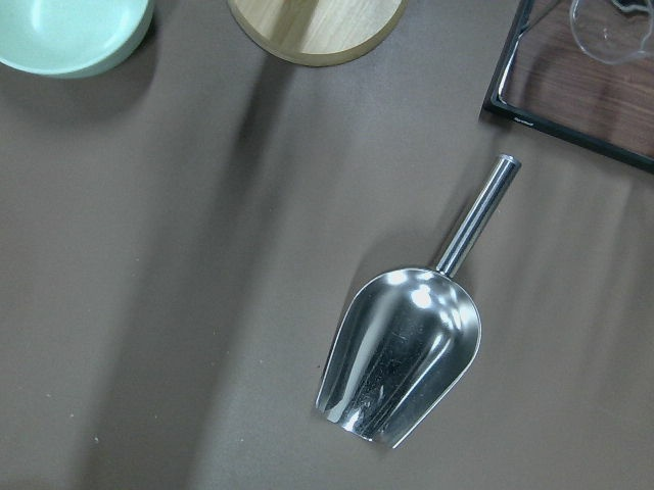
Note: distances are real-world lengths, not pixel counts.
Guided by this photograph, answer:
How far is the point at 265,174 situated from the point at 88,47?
166 millimetres

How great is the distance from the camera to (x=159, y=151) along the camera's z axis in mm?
370

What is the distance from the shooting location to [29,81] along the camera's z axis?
1.202 feet

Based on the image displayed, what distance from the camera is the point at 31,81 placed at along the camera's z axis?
366 mm

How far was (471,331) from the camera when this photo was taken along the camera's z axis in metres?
0.339

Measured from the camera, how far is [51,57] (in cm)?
35.4

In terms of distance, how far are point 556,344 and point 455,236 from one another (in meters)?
0.138

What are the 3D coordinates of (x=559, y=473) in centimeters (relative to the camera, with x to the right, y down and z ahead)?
(18.8, 18.8, 38.4)

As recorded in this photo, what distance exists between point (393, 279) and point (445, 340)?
6.1cm

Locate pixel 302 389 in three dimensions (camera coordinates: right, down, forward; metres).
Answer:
(-0.020, 0.116, 0.376)

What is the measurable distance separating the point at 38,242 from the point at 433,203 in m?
0.312

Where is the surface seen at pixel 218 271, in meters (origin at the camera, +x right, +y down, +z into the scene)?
(-0.087, 0.022, 0.373)

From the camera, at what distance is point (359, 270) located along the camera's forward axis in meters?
0.377

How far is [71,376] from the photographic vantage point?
14.51 inches

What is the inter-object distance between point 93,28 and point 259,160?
162 mm

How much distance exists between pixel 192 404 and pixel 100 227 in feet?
0.515

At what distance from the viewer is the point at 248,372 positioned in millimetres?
374

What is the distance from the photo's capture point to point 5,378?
366mm
